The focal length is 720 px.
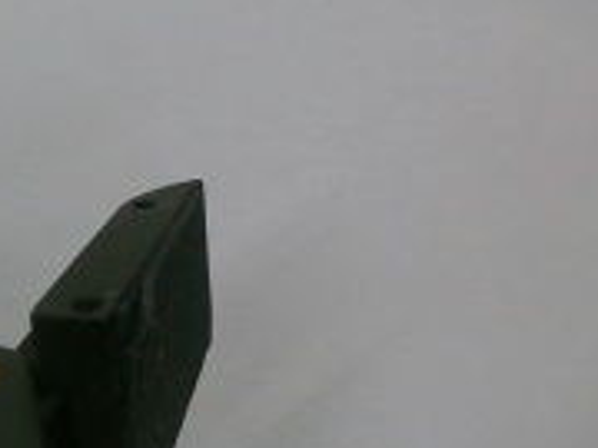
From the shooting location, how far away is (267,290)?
0.624ft

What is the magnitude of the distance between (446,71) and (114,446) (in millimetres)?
212

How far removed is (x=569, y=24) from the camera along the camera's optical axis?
29.5 cm

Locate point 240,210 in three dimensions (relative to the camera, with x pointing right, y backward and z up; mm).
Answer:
(-16, -203, 4)

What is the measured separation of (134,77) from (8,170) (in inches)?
1.93

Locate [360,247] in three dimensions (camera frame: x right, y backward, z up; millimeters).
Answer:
(18, -205, -7)

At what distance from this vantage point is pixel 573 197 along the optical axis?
0.238 m

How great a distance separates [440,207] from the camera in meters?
0.221

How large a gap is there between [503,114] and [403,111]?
40 millimetres

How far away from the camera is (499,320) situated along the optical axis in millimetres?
202

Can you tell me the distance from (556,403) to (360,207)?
0.078 meters

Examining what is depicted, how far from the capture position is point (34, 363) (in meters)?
0.076

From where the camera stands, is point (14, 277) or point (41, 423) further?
point (14, 277)

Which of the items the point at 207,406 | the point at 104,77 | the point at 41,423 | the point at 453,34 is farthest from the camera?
the point at 453,34

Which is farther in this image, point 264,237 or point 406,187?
point 406,187

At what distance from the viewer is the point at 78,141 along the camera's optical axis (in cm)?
20.2

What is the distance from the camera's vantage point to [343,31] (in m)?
0.257

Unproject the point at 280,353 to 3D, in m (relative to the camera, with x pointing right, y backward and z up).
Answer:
(-0.004, -0.181, -0.032)

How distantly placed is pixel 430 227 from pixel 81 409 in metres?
0.155

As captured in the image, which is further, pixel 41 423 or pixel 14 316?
pixel 14 316

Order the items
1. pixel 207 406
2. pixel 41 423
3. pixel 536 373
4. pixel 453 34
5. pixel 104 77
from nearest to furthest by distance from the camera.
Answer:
pixel 41 423 → pixel 207 406 → pixel 536 373 → pixel 104 77 → pixel 453 34

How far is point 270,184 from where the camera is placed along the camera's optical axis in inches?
8.28

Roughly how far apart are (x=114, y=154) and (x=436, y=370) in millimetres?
106
